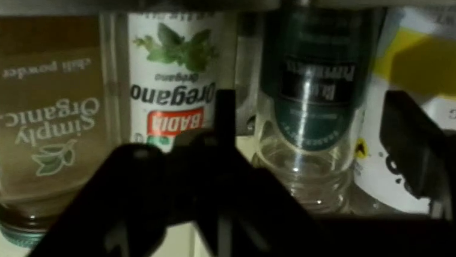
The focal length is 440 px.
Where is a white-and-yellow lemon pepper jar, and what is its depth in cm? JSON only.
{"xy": [446, 89], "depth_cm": 16.5}
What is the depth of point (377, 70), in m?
0.18
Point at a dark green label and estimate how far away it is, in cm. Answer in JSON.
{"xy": [311, 113], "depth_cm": 16.5}
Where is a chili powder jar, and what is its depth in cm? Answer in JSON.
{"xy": [38, 102], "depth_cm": 13.5}
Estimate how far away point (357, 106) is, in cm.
17.1
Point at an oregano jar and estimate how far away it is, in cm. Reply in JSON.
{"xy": [173, 89], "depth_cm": 15.6}
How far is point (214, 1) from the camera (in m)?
0.11
